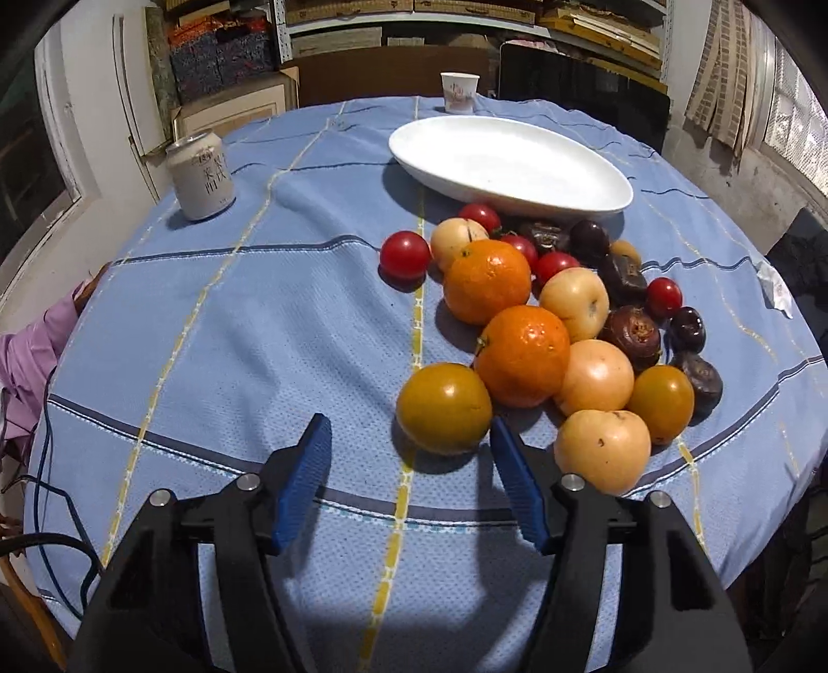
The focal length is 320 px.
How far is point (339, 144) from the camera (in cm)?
37.0
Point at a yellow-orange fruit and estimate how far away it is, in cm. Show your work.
Pixel: (444, 407)
Opposite edges: (395, 408), (492, 408)
Apparent size = 492 - 395 = 97 px
Real size ≈ 3.7 cm
Depth = focal length · real size / apparent size = 320 · 3.7 / 97 = 12.2 cm
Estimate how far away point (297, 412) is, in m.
0.140
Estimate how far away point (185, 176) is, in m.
0.221
